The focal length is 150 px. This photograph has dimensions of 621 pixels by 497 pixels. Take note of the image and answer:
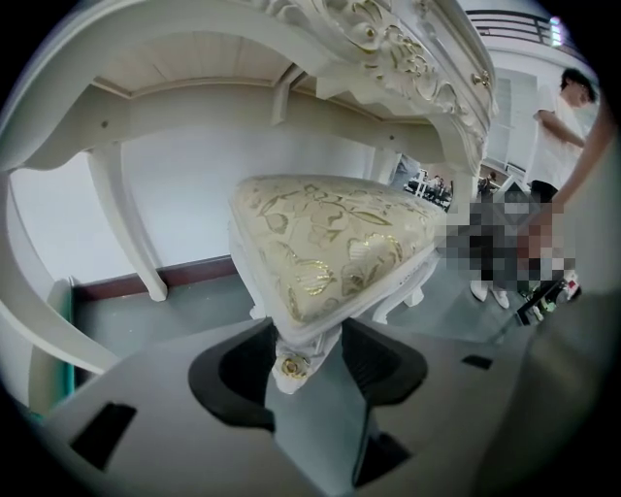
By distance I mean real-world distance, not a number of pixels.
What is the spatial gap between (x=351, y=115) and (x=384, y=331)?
56.3cm

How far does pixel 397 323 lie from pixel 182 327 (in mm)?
736

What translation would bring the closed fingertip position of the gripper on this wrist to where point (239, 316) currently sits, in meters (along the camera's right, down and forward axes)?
(-0.234, 0.171, 0.316)

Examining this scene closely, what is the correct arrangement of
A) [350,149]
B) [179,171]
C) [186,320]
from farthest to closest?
[350,149], [186,320], [179,171]

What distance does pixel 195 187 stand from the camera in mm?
344

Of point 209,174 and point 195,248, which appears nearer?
point 209,174

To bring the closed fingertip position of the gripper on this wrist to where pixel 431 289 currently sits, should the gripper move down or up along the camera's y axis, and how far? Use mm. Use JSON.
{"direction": "down", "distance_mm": 152}

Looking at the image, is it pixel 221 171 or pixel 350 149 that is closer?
pixel 221 171

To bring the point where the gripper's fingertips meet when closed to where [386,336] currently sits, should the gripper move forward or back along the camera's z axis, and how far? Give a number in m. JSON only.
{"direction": "back", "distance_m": 0.050}

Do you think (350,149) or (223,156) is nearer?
(223,156)

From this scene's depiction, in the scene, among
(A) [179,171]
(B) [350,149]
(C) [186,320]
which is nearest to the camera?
(A) [179,171]

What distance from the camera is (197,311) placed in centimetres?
40.8

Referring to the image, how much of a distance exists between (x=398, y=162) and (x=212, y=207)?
0.711 meters

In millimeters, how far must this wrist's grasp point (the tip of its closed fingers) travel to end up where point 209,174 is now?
454

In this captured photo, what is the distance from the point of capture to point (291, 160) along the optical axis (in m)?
0.429

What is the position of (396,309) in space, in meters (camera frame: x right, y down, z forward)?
(0.347, 0.243, 0.508)

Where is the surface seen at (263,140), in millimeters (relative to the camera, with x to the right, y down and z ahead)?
(-128, -306, 351)

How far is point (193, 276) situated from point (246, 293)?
228 mm

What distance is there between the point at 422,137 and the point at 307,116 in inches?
15.08

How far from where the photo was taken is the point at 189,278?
0.474 meters

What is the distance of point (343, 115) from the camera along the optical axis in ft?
1.175

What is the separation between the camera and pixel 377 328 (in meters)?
0.069

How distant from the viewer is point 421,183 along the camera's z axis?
343.8cm

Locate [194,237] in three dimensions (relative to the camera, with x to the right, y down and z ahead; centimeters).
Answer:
(-38.3, -3.6, 41.9)

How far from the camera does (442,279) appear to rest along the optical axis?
646mm

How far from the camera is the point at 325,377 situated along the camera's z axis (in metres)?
0.304

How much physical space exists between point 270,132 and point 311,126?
5.07 inches
